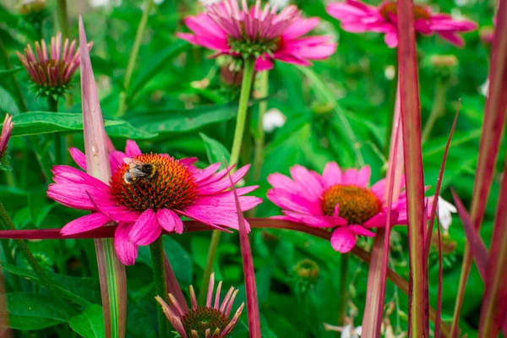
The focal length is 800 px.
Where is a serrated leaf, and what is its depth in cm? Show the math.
Position in the image: (50, 122)
Opposite edges: (14, 124), (123, 122)
Size in the image = √((123 - 14)² + (124 - 122)²) = 109 px
True size ≈ 5.0 cm
Distance = focal length · true size / size in the image = 800 · 5.0 / 109 = 36.7 cm
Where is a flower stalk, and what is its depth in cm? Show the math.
Position in the image: (234, 159)
Opposite edges: (200, 301), (253, 59)
Size in the image = √((253 - 200)² + (301 - 59)²) = 248 px
True size ≈ 13.5 cm
Distance = focal length · true size / size in the image = 800 · 13.5 / 248 = 43.5 cm
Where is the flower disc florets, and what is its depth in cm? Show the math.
Position in the image: (155, 186)
Opposite edges: (110, 188), (196, 183)
Size in the image = √((196 - 110)² + (188 - 183)²) = 86 px
True size ≈ 4.0 cm
Distance = focal length · true size / size in the image = 800 · 4.0 / 86 = 37.2 cm
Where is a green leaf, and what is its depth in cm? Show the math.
Position in the image: (182, 118)
Opposite edges: (130, 123), (236, 112)
Size in the image = √((236 - 130)² + (123 - 112)²) = 107 px
True size ≈ 6.5 cm
Distance = focal length · true size / size in the image = 800 · 6.5 / 107 = 48.6 cm
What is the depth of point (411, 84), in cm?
31.2
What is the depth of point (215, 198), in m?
0.382
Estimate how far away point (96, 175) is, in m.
0.359
